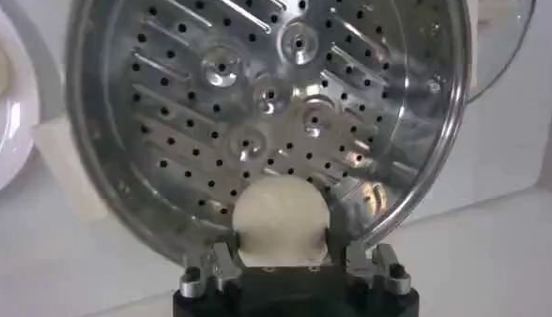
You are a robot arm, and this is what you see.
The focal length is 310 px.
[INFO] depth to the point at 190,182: 29.8 centimetres
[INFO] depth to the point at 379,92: 31.1 centimetres
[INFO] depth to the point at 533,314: 37.9 centimetres
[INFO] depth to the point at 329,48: 28.6 centimetres
